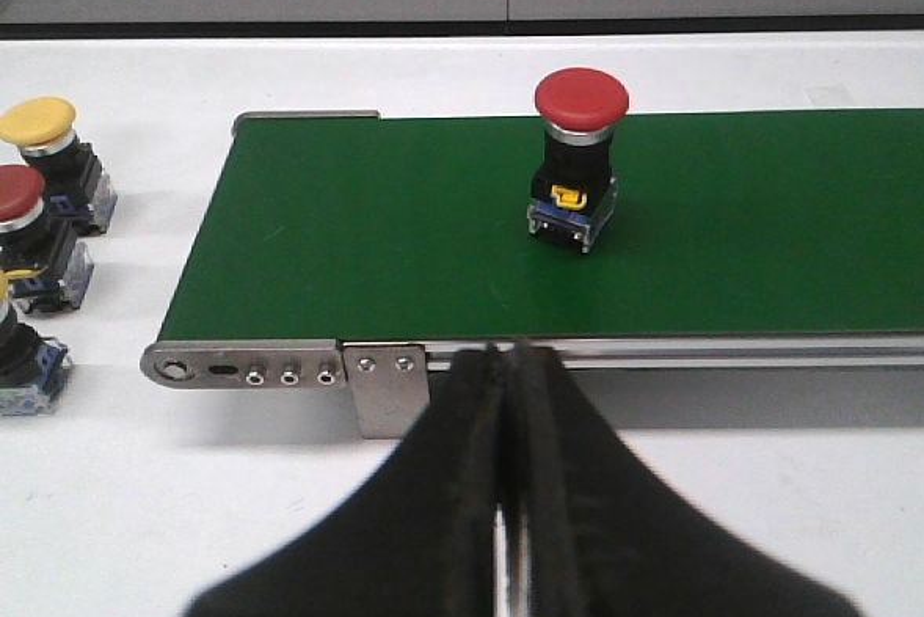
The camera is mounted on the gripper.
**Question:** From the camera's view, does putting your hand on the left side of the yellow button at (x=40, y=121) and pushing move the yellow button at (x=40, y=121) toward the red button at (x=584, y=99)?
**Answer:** yes

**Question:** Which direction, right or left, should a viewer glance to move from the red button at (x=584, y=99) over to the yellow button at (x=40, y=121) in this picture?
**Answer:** left

